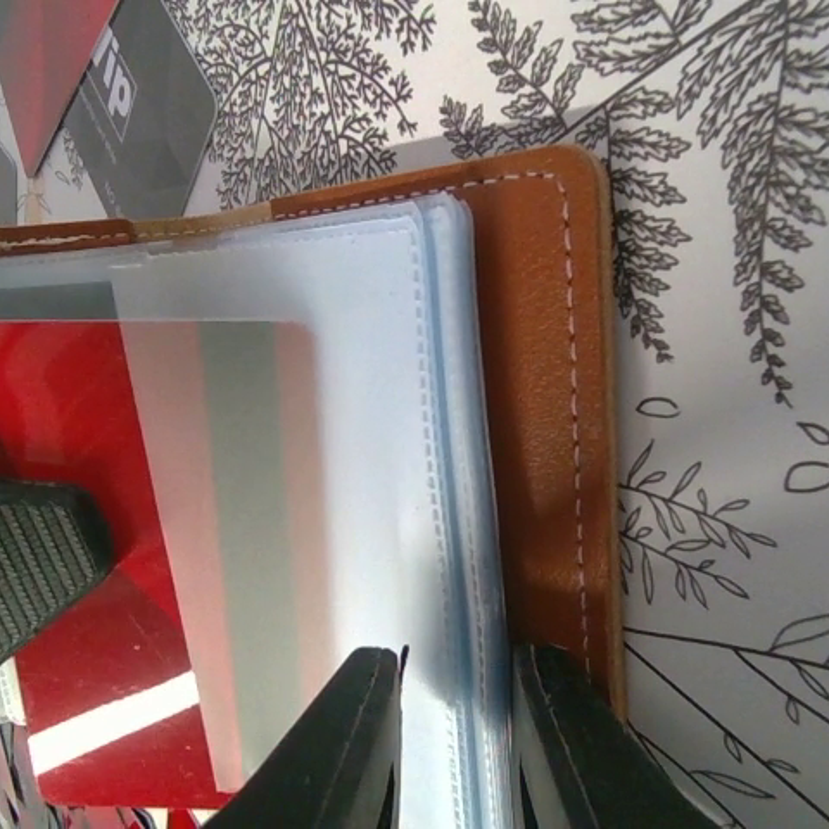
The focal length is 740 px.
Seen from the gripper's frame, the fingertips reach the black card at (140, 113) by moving 6.8 centimetres to the left, 6.4 centimetres up and 9.0 centimetres forward.
